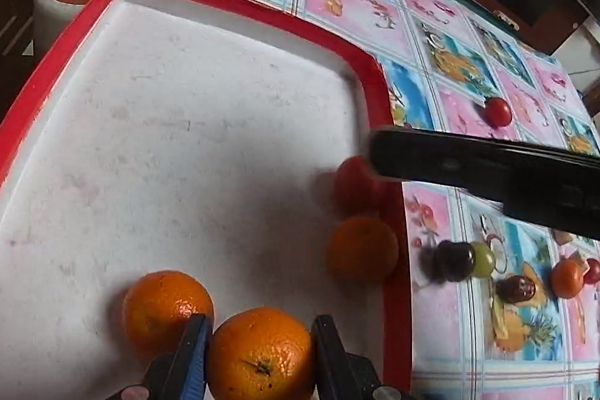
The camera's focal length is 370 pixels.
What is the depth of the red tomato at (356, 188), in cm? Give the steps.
Real span ≈ 3.2 cm
Edge pixels: (335, 172), (379, 206)
Span in pixels = √((379 - 335)² + (206 - 172)²) = 56 px
Distance = focal length × real span / span in pixels = 370 × 3.2 / 56 = 21.1 cm
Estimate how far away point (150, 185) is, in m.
0.18
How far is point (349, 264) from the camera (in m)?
0.18
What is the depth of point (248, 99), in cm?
22.4
